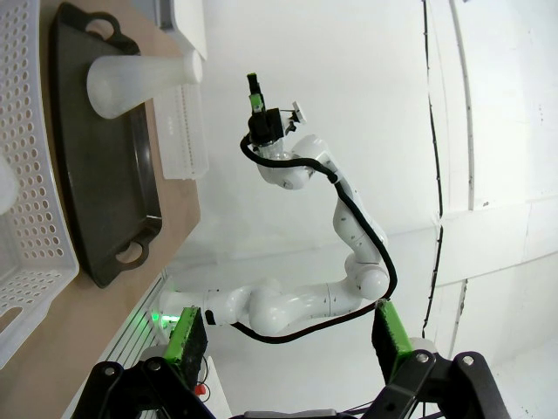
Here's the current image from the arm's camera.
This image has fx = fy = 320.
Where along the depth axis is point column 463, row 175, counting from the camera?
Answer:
157.9 cm, roughly.
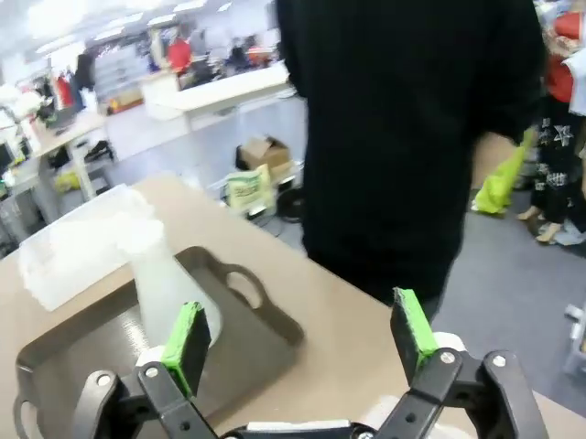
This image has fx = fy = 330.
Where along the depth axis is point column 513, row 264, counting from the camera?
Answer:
154.8 cm, roughly.
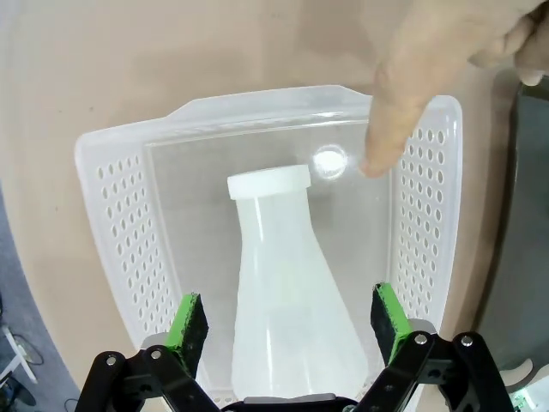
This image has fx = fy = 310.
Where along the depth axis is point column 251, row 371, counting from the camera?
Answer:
18.0 cm, roughly.
